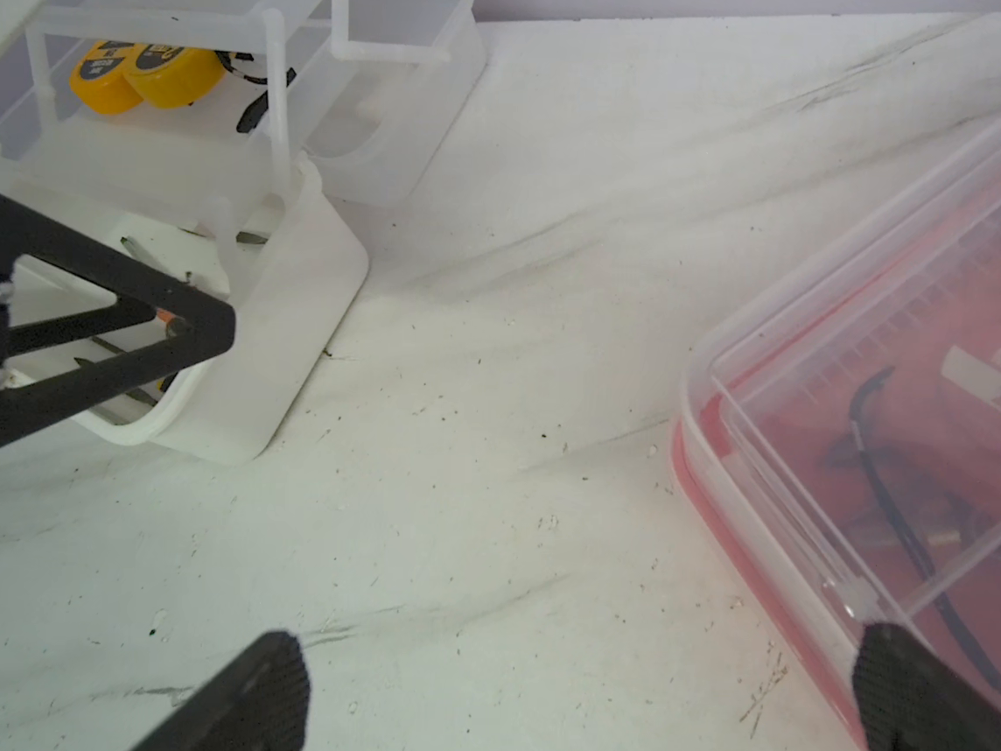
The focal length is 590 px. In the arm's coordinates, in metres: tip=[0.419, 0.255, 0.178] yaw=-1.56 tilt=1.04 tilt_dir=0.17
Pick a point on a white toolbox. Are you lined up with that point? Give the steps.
White toolbox: at (290, 339)
Going straight down, the gripper lands at: (687, 702)
Error right in the image ≈ -0.199 m
Error up in the image ≈ 0.159 m
Image right, in the arm's axes = (cos(yaw), sin(yaw)) = (cos(-1.56), sin(-1.56)) = (0.011, -1.000)
Image up, in the arm's axes = (-sin(yaw), cos(yaw)) = (1.000, 0.011)
Move = error right * image right + error up * image up = -0.199 * (0.011, -1.000) + 0.159 * (1.000, 0.011) = (0.157, 0.201) m
Goal = tip + move = (0.419, 0.255) + (0.157, 0.201) = (0.576, 0.456) m
Length of the move = sqrt(0.157^2 + 0.201^2) = 0.255 m
Lined up (within 0.02 m)? 0.255 >= 0.02, so no
